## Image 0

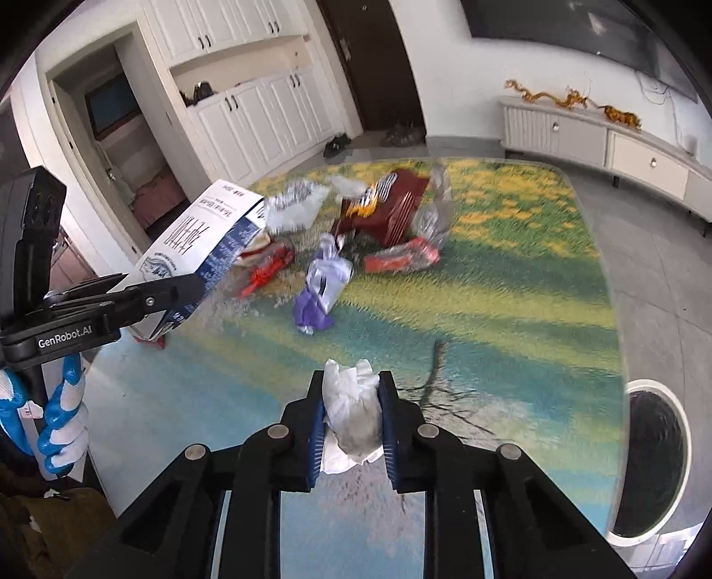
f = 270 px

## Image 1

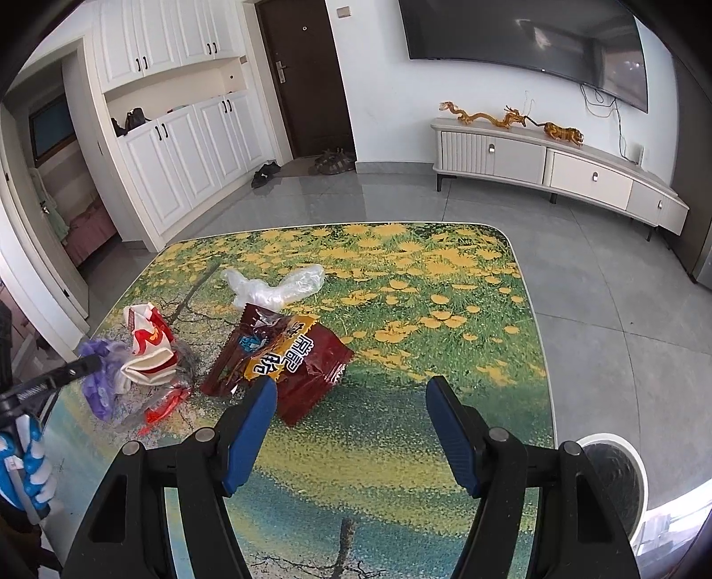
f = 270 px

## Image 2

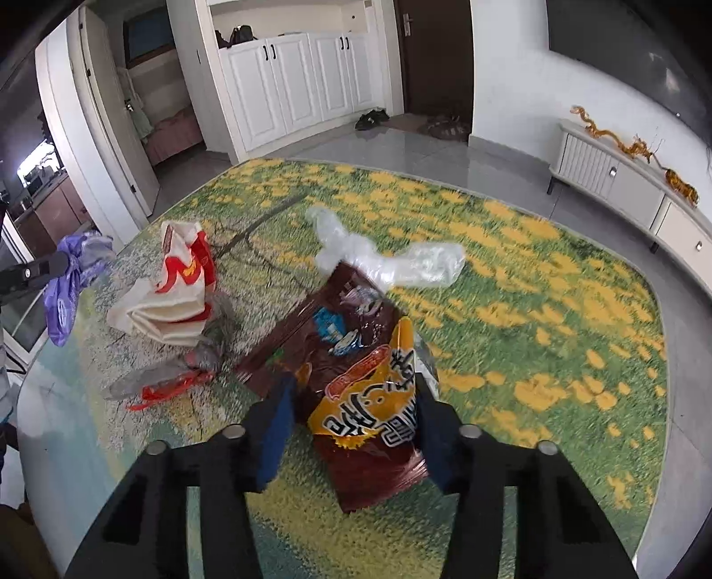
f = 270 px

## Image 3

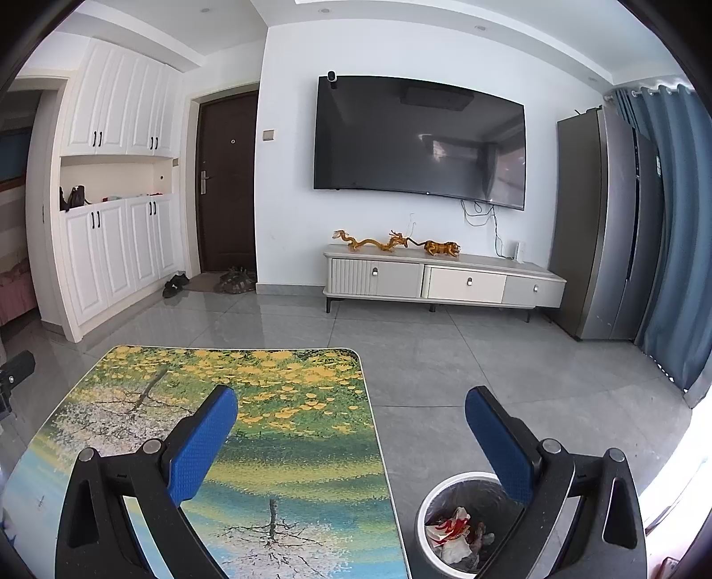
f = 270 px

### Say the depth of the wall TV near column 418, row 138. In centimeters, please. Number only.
156.5

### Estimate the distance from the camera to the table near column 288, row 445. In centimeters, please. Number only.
31.1

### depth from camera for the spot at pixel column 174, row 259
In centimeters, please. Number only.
240.1

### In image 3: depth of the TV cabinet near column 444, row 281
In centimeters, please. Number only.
170.1

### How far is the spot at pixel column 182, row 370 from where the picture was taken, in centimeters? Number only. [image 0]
21.6

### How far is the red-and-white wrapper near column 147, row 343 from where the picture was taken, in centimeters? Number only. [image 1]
23.9

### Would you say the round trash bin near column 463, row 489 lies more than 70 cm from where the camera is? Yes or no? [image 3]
no

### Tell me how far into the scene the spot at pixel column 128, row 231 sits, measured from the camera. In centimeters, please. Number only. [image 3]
167.5

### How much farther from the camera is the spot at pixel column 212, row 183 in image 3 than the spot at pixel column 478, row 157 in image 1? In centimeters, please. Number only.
121.1

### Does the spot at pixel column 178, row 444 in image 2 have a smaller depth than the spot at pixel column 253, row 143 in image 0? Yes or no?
yes

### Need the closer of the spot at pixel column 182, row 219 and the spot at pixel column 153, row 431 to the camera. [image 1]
spot at pixel column 153, row 431

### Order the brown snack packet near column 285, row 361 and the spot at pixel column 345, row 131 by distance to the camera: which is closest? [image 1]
brown snack packet near column 285, row 361

